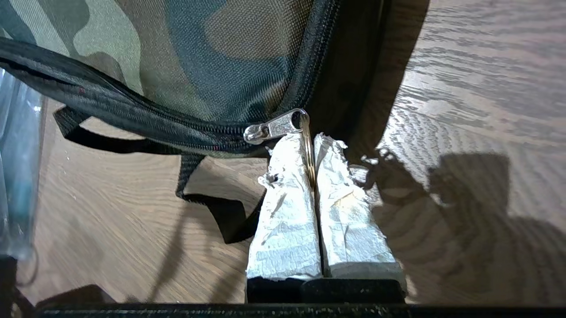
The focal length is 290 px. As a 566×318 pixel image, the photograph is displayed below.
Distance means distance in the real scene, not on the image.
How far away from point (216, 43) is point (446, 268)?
267 mm

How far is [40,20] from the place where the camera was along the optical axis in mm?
204

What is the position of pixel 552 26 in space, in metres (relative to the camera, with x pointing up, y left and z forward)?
(0.108, -0.216, 0.230)

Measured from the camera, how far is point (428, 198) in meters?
0.266

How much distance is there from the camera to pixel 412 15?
0.270m

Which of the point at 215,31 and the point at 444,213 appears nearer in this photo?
the point at 215,31

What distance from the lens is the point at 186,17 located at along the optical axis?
0.153m

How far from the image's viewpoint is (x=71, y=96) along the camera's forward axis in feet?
0.673

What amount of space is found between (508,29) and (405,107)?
0.101 meters

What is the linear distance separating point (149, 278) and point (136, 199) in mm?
114

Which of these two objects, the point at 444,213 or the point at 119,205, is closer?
the point at 444,213

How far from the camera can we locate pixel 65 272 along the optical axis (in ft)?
1.622

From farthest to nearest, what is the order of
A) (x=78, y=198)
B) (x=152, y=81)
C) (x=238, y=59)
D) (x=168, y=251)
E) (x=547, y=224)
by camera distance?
(x=78, y=198), (x=168, y=251), (x=547, y=224), (x=152, y=81), (x=238, y=59)

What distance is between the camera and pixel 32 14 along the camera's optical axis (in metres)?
0.204

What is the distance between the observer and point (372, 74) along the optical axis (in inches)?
10.98

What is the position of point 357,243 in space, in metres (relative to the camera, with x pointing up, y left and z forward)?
(-0.023, -0.020, 0.079)

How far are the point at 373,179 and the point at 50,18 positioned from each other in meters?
0.293
